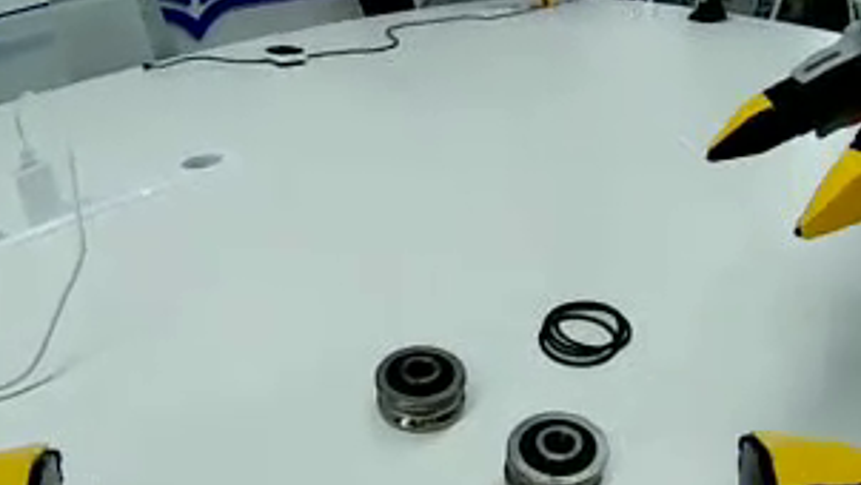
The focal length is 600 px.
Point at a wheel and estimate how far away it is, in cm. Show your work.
Location: (420, 386)
Edges: (377, 389), (466, 389)
Apparent size = 466 - 377 = 89 px
Real size ≈ 3.9 cm
Depth = focal length * real size / apparent size = 600 * 3.9 / 89 = 26.3 cm
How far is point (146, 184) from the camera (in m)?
0.534
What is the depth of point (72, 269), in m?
0.392
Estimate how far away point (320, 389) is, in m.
0.283
